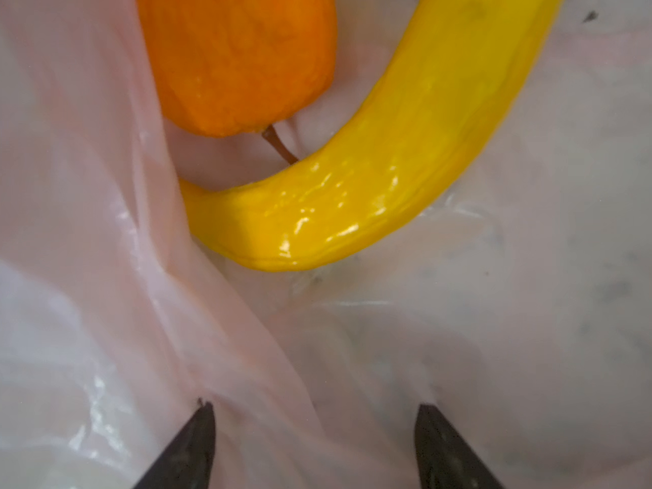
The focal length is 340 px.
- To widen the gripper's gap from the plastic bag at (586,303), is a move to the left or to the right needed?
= left
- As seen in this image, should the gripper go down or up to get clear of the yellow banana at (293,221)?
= down
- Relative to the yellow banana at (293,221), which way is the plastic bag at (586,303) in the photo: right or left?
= right
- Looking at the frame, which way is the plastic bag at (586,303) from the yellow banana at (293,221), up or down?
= down
